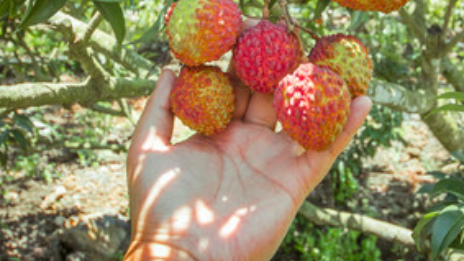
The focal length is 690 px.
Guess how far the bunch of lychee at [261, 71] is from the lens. 353 millimetres
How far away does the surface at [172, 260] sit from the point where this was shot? 375 millimetres
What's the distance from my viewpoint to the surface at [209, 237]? 392 millimetres
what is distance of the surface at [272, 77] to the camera 353 millimetres
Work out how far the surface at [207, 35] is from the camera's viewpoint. 341 millimetres
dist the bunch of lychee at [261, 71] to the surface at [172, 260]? 116 millimetres
